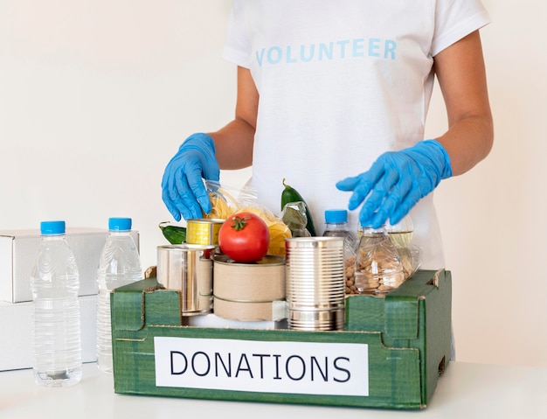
[request] 2.3 metres — is the blue latex glove seen at column 397, row 182 closer than that to the camera?
[reply] Yes.
[request] Using depth, how far is the blue latex glove seen at column 397, row 182 from the green cardboard donation box seen at column 284, row 357? Answer in metres. Roughly is fine.
[reply] About 0.3 metres.
[request] Please report the distance between the lens and the green cardboard donation box seen at column 284, row 357. Answer in metres. Roughly is fine.
[reply] About 1.3 metres.
[request] Tell me the distance from the viewpoint to the tin can seen at column 315, row 282. Answer in metres. Roughly is fine.
[reply] About 1.3 metres.
[request] the camera and the surface at column 308, row 253 more than 2.9 metres apart?
[reply] No.
[request] Checking: how far is the plastic water bottle seen at column 55, row 310 from the cardboard canister seen at column 248, row 288? Answer in metres. Roughly is fine.
[reply] About 0.3 metres.
